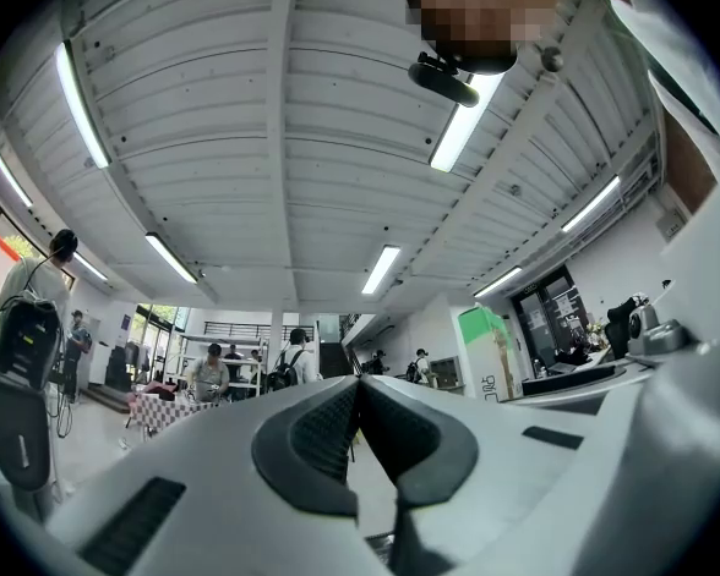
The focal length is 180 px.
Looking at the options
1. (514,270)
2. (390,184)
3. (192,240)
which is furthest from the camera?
(514,270)

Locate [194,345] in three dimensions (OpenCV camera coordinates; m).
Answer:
(-3.945, 1.375, 3.399)

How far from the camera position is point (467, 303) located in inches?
160.63

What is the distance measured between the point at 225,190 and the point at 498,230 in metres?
3.841

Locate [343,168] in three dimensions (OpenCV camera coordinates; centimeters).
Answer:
(-16.1, -118.8, 163.1)

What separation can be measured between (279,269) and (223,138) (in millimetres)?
1990

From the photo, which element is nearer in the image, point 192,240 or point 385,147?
point 385,147

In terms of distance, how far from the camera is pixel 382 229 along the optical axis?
2.440m

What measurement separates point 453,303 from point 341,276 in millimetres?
2628

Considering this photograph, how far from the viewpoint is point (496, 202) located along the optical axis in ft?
6.677

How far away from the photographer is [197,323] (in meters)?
4.912

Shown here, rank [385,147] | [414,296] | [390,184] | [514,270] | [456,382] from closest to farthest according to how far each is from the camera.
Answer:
1. [385,147]
2. [390,184]
3. [514,270]
4. [456,382]
5. [414,296]

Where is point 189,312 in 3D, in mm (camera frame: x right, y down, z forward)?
(-5740, 825, 4853)

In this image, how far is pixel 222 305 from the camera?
12.527 ft

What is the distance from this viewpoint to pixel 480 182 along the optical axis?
169.4cm

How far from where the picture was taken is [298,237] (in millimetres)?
2440

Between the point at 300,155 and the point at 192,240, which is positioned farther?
the point at 192,240

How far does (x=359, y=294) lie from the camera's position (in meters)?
4.167

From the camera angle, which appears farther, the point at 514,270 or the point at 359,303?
the point at 359,303

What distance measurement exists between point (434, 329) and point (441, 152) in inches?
153.98

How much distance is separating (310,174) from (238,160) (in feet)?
2.424

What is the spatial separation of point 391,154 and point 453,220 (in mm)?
1193

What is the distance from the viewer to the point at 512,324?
4.240m
